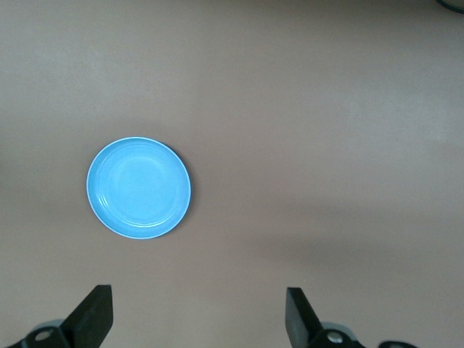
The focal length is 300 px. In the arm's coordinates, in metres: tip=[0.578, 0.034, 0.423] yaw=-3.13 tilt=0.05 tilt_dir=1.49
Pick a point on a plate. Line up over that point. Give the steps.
Plate: pixel (138, 181)
Where the gripper would land: (214, 180)
Error right in the image ≈ -0.147 m
Error up in the image ≈ -0.001 m
Image right, in the arm's axes = (cos(yaw), sin(yaw)) = (cos(-3.13), sin(-3.13)) = (-1.000, -0.012)
Image up, in the arm's axes = (-sin(yaw), cos(yaw)) = (0.012, -1.000)
Move = error right × image right + error up × image up = -0.147 × (-1.000, -0.012) + (-0.001) × (0.012, -1.000) = (0.147, 0.003) m
Goal = tip + move = (0.578, 0.034) + (0.147, 0.003) = (0.725, 0.037) m
Length of the move = √(0.147² + 0.003²) = 0.147 m
Lined up before moving (within 0.02 m)? 0.147 ≥ 0.02, so no
